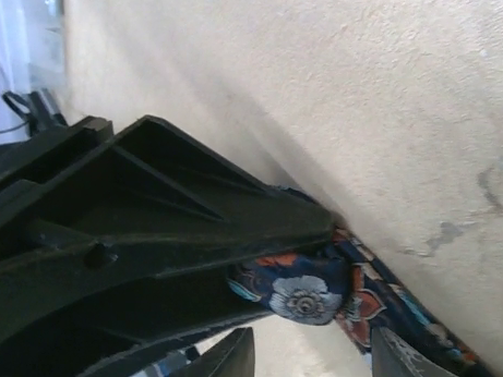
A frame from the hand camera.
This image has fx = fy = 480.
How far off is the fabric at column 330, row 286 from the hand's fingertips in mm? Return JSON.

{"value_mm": 28}

